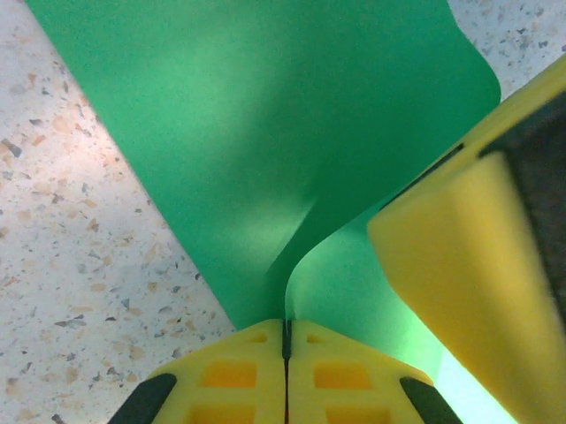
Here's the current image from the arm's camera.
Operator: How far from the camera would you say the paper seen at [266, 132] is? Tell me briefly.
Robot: 3.5 inches.
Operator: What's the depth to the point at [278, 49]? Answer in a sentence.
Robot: Its depth is about 3.4 inches.
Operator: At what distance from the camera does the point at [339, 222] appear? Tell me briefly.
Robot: 3.7 inches, roughly.
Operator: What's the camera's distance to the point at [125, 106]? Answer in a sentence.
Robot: It's 3.2 inches away.
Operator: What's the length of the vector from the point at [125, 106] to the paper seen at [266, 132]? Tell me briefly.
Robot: Straight line: 1.4 inches.
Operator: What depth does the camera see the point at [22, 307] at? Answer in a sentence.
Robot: The point at [22, 307] sits about 3.3 inches away.
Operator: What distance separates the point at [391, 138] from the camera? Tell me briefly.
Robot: 3.7 inches or so.
